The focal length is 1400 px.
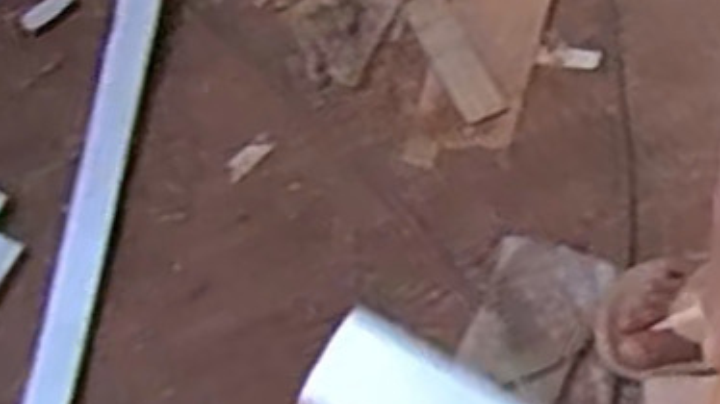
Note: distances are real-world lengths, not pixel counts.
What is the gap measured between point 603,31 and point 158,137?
0.458 meters

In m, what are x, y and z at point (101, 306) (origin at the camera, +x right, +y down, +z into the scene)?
(-0.246, 0.100, 1.324)

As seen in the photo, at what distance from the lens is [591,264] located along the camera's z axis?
1276mm

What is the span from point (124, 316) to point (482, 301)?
337mm

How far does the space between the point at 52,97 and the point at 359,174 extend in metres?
0.322

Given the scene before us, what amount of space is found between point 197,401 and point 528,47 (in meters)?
0.487

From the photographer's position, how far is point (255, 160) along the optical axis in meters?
1.385

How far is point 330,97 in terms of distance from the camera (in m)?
1.413

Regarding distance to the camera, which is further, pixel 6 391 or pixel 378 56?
pixel 378 56

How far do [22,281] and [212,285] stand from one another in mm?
184

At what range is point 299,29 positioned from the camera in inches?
56.88

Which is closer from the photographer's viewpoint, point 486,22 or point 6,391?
point 6,391

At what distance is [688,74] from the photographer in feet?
4.535

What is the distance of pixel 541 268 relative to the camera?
1283 mm

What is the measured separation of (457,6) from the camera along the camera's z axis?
145.3cm

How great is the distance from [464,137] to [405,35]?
5.24 inches

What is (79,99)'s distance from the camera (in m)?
1.424

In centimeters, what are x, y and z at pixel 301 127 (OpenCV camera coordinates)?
(-5.8, -7.4, 140.0)

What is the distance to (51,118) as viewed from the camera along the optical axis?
4.630 feet

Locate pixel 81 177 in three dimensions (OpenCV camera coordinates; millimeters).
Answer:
(-274, -23, 1383)
